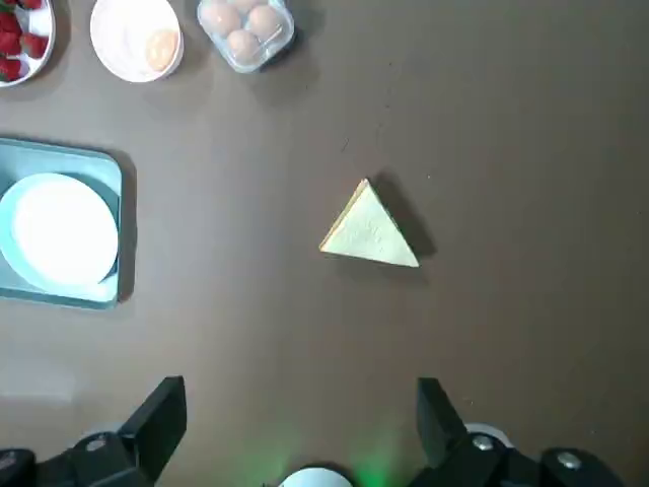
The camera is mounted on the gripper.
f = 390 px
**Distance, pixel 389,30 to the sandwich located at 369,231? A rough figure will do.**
0.28 m.

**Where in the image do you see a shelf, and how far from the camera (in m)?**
This photo doesn't show any shelf.

